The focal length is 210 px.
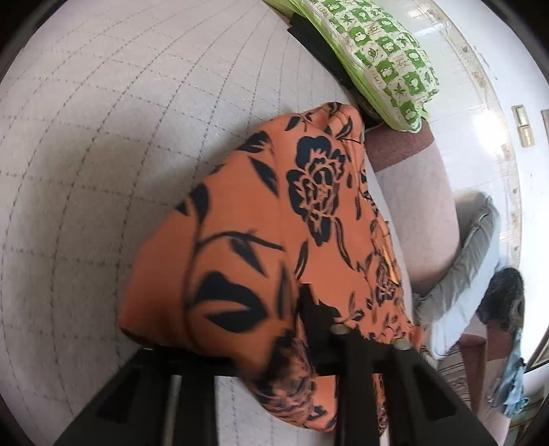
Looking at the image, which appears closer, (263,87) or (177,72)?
(177,72)

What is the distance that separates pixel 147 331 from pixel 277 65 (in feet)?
1.057

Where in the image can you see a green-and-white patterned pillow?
(377, 51)

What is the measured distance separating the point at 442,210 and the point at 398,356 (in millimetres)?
610

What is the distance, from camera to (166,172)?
102mm

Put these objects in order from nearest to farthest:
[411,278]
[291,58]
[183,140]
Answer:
[183,140] → [291,58] → [411,278]

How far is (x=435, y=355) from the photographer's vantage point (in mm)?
515

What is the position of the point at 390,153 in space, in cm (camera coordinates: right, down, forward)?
(29.4, -20.4, 44.1)

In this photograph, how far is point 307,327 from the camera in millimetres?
81

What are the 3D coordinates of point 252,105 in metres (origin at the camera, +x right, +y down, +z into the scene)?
(-0.019, -0.118, 0.167)

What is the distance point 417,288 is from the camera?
1.874 feet

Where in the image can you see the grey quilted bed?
[102, 137]

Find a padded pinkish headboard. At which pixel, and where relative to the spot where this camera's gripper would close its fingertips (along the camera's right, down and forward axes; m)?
(411, 191), offset (0.364, -0.147, 0.330)

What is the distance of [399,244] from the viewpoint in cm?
52.8

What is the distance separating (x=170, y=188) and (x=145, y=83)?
0.083m

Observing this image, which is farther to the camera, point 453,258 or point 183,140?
point 453,258

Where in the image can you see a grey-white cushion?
[463, 274]

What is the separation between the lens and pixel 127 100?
85 millimetres

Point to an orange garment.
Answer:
(260, 213)

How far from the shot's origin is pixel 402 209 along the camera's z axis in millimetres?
491

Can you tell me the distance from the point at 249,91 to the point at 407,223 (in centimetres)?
52.7

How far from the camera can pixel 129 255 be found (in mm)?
82
